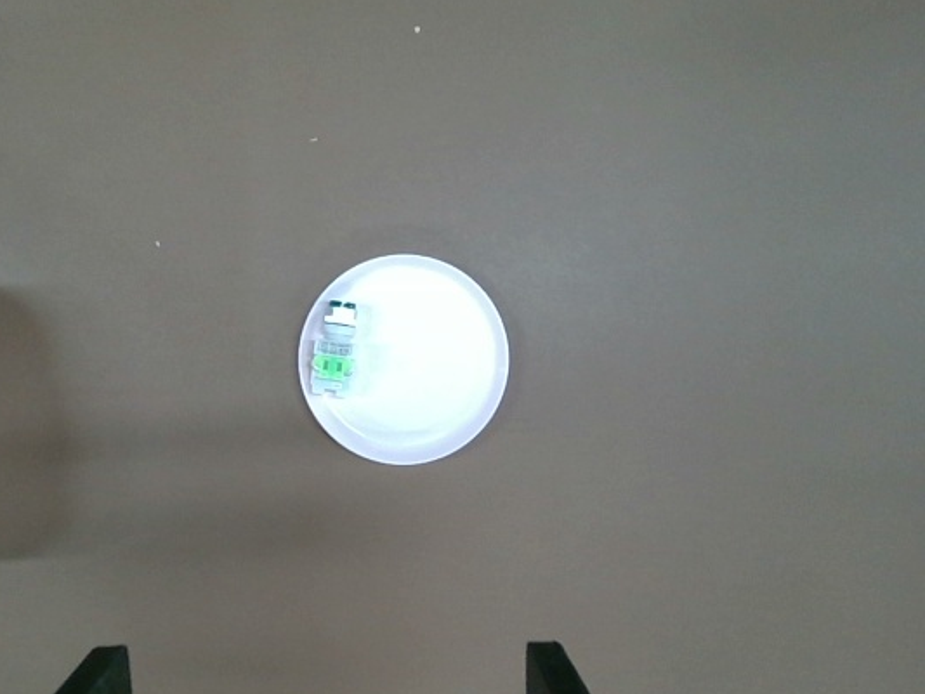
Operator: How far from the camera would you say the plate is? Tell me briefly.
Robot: About 0.602 metres from the camera.
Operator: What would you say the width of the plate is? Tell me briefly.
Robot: 0.187 metres wide.
